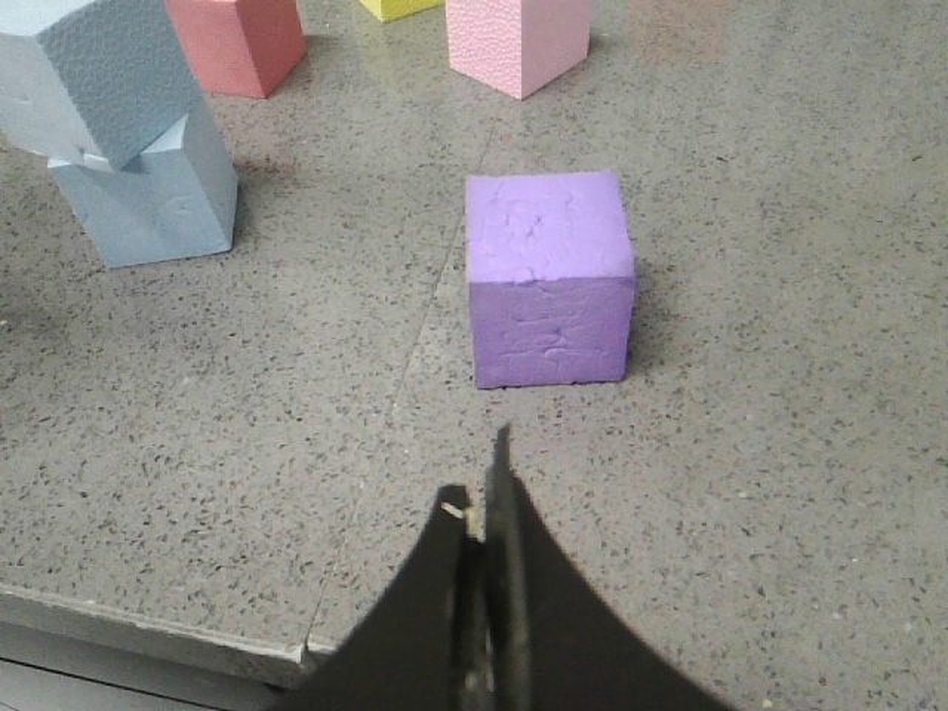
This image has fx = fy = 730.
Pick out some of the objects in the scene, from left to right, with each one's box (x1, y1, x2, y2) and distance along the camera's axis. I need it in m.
light blue cube: [0, 0, 201, 170]; 0.282 m
light blue cube: [49, 101, 237, 267]; 0.332 m
pink cube: [166, 0, 307, 98]; 0.426 m
pink cube: [446, 0, 592, 99]; 0.407 m
purple cube: [467, 170, 635, 388]; 0.251 m

